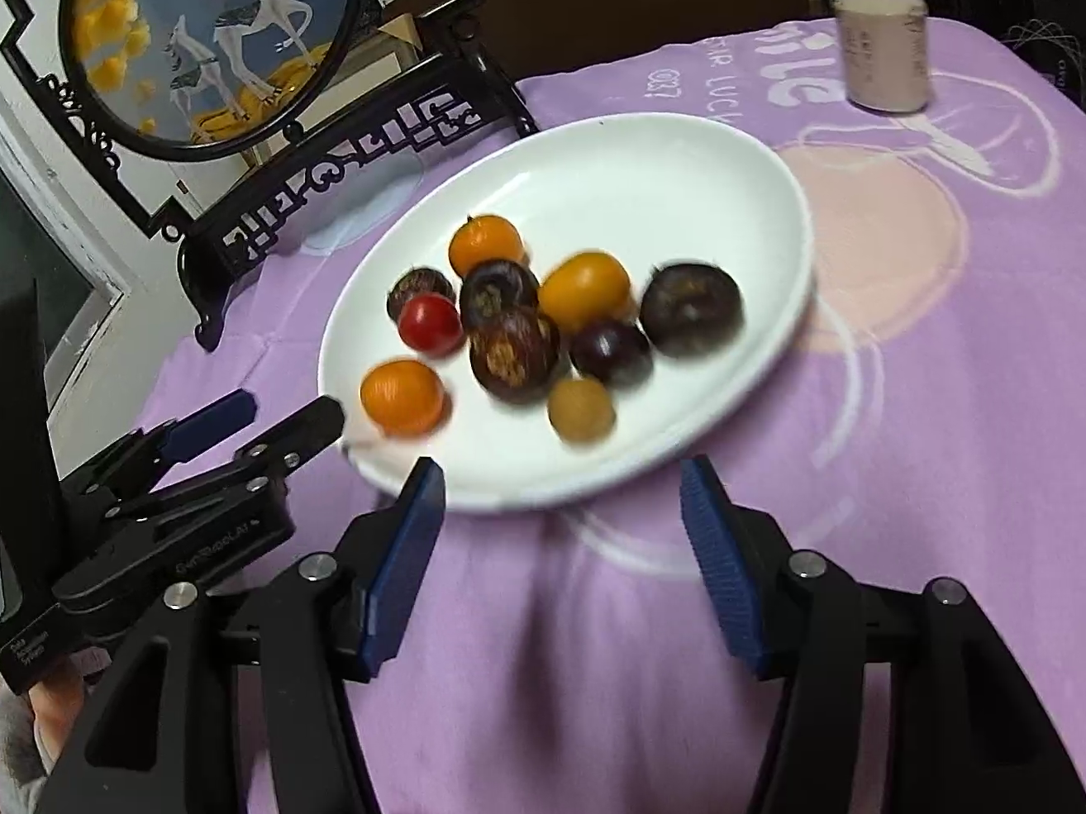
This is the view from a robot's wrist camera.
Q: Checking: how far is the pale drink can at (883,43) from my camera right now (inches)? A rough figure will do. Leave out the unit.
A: 9
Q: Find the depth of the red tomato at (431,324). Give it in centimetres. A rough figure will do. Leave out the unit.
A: 24
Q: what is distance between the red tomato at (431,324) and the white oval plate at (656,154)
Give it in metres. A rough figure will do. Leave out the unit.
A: 0.16
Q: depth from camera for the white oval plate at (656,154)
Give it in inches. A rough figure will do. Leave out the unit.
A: 11
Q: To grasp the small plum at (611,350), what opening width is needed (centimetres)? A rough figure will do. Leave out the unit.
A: 3
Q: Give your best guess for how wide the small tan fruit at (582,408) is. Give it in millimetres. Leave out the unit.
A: 24
